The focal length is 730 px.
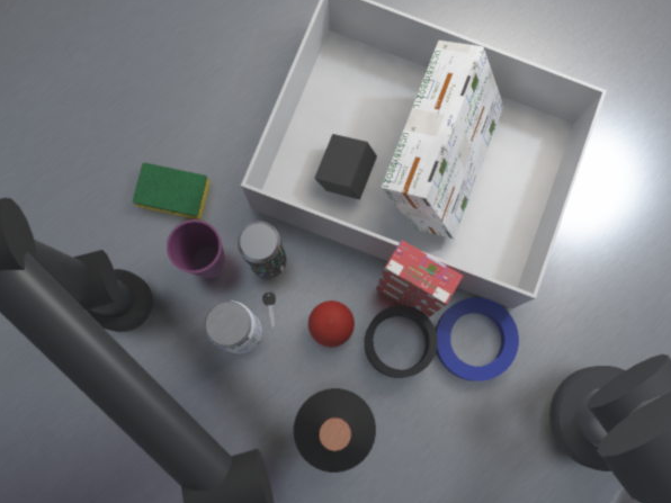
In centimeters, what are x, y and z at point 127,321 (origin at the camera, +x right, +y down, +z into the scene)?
(-27.7, 9.3, 98.6)

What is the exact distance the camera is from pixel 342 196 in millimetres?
1053

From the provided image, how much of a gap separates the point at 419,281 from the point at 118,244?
449 millimetres

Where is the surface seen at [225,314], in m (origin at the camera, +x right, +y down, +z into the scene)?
(-0.133, 0.077, 0.895)

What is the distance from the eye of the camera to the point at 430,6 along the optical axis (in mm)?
1113

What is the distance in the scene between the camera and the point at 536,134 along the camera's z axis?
1.07 m

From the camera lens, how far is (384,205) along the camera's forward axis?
3.446ft

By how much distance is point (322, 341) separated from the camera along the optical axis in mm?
971

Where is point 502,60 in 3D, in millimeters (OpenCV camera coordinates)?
(227, -260, 985)

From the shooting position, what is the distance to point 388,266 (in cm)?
84.9

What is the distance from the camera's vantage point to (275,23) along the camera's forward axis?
43.52 inches

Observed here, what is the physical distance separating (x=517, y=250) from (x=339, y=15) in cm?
42.1

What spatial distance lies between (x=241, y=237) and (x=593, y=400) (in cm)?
46.7

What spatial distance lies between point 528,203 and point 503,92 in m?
0.17

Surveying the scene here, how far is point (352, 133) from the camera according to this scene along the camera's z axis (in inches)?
42.15

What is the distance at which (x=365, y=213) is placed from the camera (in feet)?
3.44
